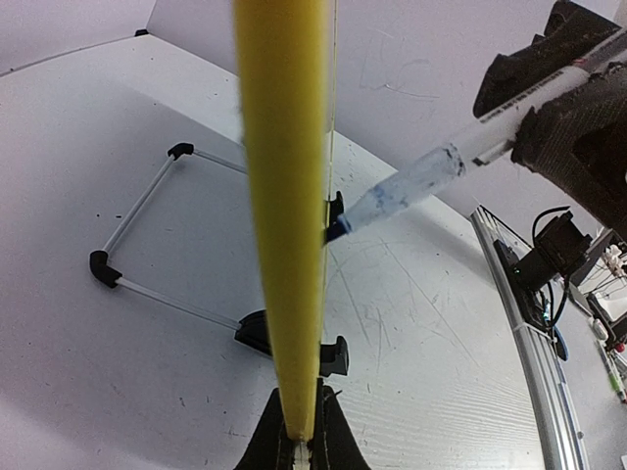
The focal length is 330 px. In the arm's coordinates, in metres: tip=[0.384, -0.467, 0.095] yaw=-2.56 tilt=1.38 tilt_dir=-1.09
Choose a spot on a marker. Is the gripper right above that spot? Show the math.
Marker: at (473, 147)
Spot straight below the gripper: (223, 451)
Error right in the picture ≈ 0.000 m
Error up in the picture ≈ 0.024 m
Picture right, in the arm's axes = (cos(yaw), sin(yaw)) = (cos(-2.56), sin(-2.56)) = (-0.836, -0.549)
Picture up, in the arm's axes = (-sin(yaw), cos(yaw)) = (0.549, -0.836)
Move = error right × picture right + error up × picture up = 0.000 × (-0.836, -0.549) + 0.024 × (0.549, -0.836) = (0.013, -0.020) m
Goal = tip + move = (0.384, -0.467) + (0.013, -0.020) = (0.397, -0.487) m
Distance to move = √(0.013² + (-0.020)²) = 0.024 m
Lined up (within 0.02 m)? 0.024 ≥ 0.02, so no
